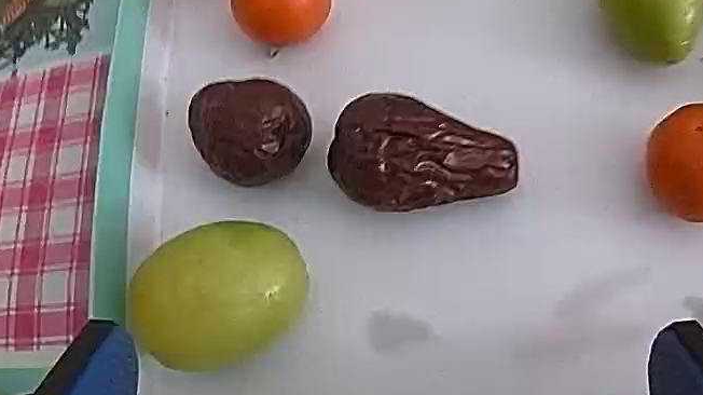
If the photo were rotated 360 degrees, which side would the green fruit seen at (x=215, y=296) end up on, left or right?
left
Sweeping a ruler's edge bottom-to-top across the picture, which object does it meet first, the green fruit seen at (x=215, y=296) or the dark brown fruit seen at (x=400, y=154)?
the green fruit
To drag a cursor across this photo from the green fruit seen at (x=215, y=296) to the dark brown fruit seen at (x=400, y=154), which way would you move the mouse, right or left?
right
